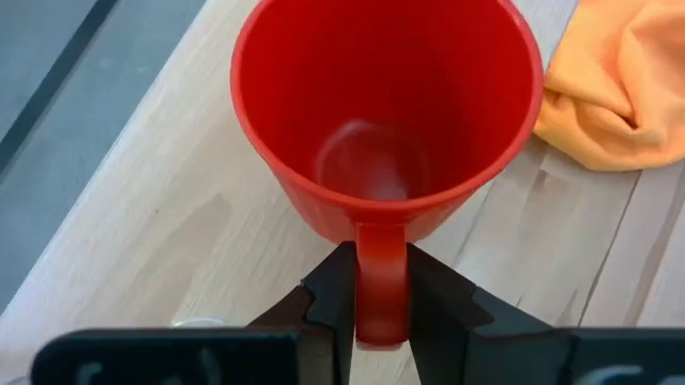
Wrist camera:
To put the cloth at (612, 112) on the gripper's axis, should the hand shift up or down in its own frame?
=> up
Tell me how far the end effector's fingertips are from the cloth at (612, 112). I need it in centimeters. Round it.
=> 31 centimeters
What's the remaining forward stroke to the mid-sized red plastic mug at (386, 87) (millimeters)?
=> 55 millimeters
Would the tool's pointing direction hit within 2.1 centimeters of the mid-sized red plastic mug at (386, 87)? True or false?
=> false
